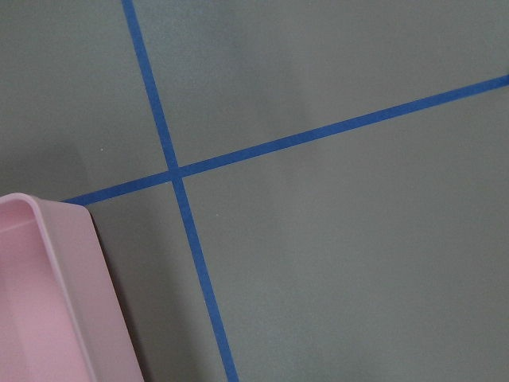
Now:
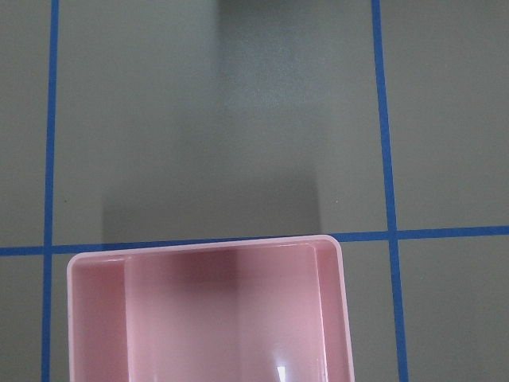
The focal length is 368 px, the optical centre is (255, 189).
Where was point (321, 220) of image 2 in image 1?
[86, 179]
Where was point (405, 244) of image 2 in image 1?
[191, 181]
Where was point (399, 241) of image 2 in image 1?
[184, 179]
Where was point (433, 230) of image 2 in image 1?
[219, 158]
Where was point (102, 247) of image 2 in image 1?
out of view
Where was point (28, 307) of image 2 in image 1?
out of view
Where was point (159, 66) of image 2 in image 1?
out of view
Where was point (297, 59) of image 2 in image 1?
out of view
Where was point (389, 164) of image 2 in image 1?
[154, 91]
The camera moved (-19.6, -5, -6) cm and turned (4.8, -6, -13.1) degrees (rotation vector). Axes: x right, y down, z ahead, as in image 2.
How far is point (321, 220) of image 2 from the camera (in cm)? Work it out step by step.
In image 1: (86, 179)
Lens distortion: small
Without the rotation = (86, 179) rotated by (-4.8, 6, 13.1) degrees = (134, 177)
Parallax in x = 134 - 321 = -187 px
Pixels from centre = 134 - 255 = -121 px
Depth = (focal length * move right - pixels from centre * move ahead) / parallax = (368 * (-19.6) - (-121) * (-6)) / (-187) = (-7212.8 - 726) / (-187) = -7938.8 / (-187) = 42.5 cm
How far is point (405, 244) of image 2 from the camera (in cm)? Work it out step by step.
In image 1: (191, 181)
Lens distortion: small
Without the rotation = (191, 181) rotated by (-4.8, 6, 13.1) degrees = (230, 202)
Parallax in x = 230 - 405 = -175 px
Pixels from centre = 230 - 255 = -25 px
Depth = (focal length * move right - pixels from centre * move ahead) / parallax = (368 * (-19.6) - (-25) * (-6)) / (-175) = (-7212.8 - 150) / (-175) = -7362.8 / (-175) = 42.1 cm
